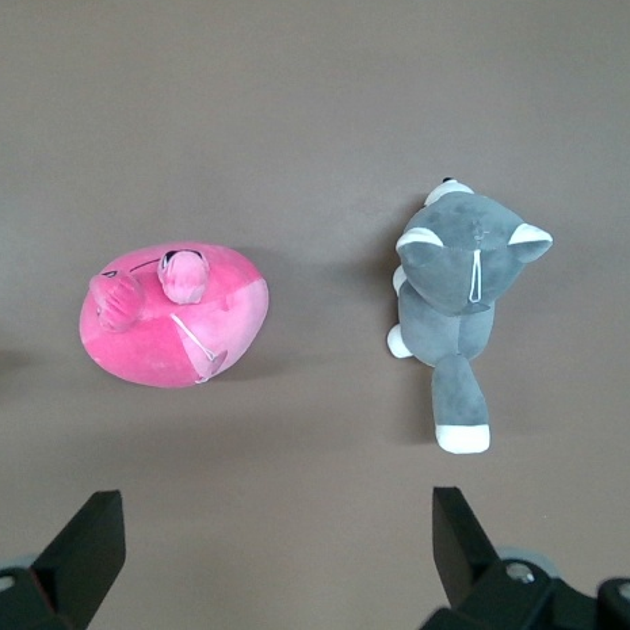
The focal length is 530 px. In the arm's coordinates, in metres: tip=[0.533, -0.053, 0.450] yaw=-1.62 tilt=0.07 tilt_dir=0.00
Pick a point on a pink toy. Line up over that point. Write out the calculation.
Pink toy: at (172, 312)
Going straight down, the gripper lands at: (302, 340)
Error right in the picture: about -0.111 m
Error up in the picture: about 0.044 m
Picture right, in the arm's axes = (cos(yaw), sin(yaw)) = (cos(-1.62), sin(-1.62)) = (-0.049, -0.999)
Picture up, in the arm's axes = (-sin(yaw), cos(yaw)) = (0.999, -0.049)
Move = error right * picture right + error up * picture up = -0.111 * (-0.049, -0.999) + 0.044 * (0.999, -0.049) = (0.049, 0.109) m
New position = tip + move = (0.533, -0.053) + (0.049, 0.109) = (0.582, 0.056) m
Distance to move = sqrt(0.049^2 + 0.109^2) = 0.120 m
Lined up already (within 0.02 m)? 0.120 >= 0.02, so no
